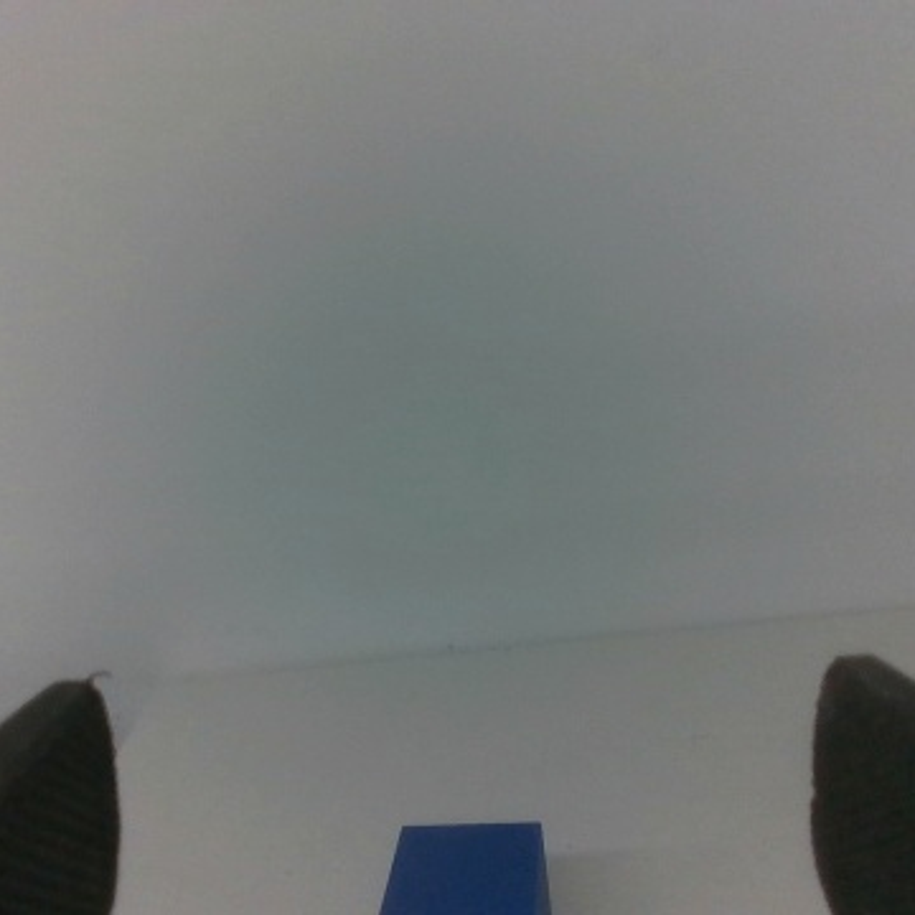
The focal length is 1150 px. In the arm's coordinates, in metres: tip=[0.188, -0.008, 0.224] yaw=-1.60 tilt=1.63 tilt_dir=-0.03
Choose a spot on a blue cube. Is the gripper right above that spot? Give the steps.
Blue cube: pixel (468, 867)
Where the gripper would land: below the image
Gap right in the image: about -0.006 m
Gap up in the image: about 0.220 m
Image right, in the arm's axes = (cos(yaw), sin(yaw)) = (cos(-1.60), sin(-1.60)) = (-0.029, -1.000)
Image up, in the arm's axes = (-sin(yaw), cos(yaw)) = (1.000, -0.029)
Move = gap right * image right + gap up * image up = -0.006 * (-0.029, -1.000) + 0.220 * (1.000, -0.029) = (0.220, 0.000) m
New position = tip + move = (0.188, -0.008) + (0.220, 0.000) = (0.408, -0.008) m
Length of the move = sqrt(0.220^2 + 0.000^2) = 0.220 m
Lined up (within 0.02 m)? 0.220 >= 0.02, so no
